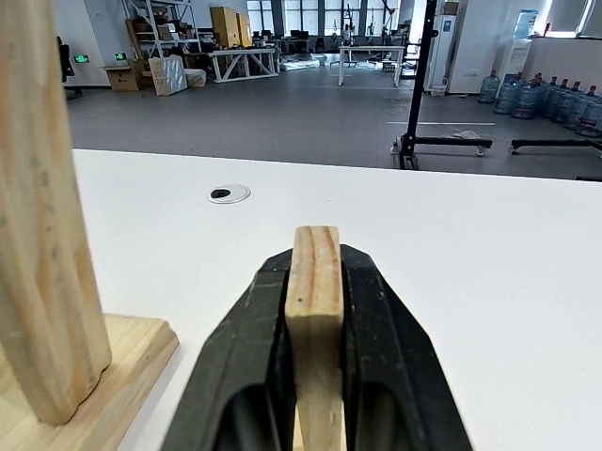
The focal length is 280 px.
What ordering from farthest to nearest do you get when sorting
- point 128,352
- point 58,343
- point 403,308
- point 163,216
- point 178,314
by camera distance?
point 163,216, point 178,314, point 128,352, point 58,343, point 403,308

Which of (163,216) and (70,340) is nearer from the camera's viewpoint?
(70,340)

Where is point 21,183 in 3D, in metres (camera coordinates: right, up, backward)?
(-0.102, 0.019, -0.099)

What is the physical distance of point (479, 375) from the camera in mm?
178

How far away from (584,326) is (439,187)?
21.0 cm

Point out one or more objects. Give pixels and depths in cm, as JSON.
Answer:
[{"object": "slim wooden bar", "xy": [314, 283], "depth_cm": 7.0}]

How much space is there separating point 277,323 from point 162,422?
14.8 cm

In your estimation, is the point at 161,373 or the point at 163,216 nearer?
the point at 161,373

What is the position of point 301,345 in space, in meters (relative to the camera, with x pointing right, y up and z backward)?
(-0.002, -0.024, -0.065)

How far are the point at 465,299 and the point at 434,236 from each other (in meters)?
0.080

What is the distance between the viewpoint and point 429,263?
25.5cm

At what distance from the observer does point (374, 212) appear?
0.322 m

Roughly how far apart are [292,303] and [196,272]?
20.9cm

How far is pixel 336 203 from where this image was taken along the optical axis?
339 mm

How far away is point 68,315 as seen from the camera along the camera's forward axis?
12.7cm

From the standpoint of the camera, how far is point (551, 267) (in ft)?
0.817

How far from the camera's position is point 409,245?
0.274 m

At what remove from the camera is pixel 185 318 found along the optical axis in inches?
8.31
